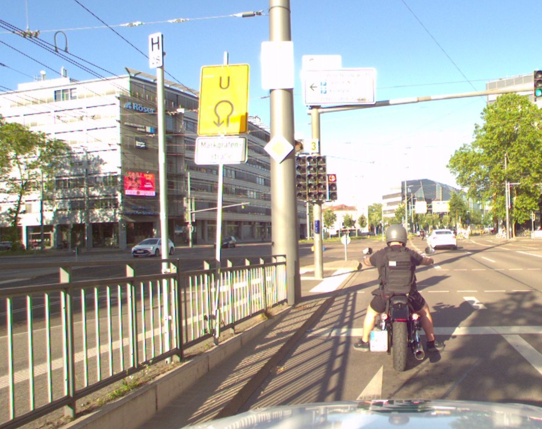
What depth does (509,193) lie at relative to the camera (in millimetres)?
55153

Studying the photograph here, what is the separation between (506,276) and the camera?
42.6 feet

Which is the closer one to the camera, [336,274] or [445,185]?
[336,274]

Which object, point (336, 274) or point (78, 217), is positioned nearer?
point (336, 274)

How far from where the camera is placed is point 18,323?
2.87 meters

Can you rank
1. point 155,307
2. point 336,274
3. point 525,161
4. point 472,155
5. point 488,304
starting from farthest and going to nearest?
point 472,155 > point 525,161 > point 336,274 > point 488,304 > point 155,307

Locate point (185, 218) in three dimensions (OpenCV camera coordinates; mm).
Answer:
(-12190, 764, 77638)

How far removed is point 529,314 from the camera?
702 centimetres

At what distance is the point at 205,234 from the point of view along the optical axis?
3288 inches

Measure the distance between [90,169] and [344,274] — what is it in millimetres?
66293

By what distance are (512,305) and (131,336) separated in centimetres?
706

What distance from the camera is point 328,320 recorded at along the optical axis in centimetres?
761

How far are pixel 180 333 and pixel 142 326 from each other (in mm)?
977

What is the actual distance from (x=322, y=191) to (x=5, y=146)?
53.2 meters

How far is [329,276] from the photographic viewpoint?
1468 cm

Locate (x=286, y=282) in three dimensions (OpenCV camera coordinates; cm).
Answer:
(38, 127, 875)

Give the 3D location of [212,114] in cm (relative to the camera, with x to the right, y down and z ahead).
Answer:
(-61, -118, 585)

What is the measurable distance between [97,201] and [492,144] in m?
56.7

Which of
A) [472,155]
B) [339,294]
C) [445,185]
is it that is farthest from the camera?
[472,155]

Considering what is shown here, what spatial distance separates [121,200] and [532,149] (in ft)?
190

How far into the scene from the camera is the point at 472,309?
7.78 metres

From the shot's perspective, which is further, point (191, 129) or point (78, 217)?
point (78, 217)

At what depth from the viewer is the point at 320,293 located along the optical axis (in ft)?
35.7
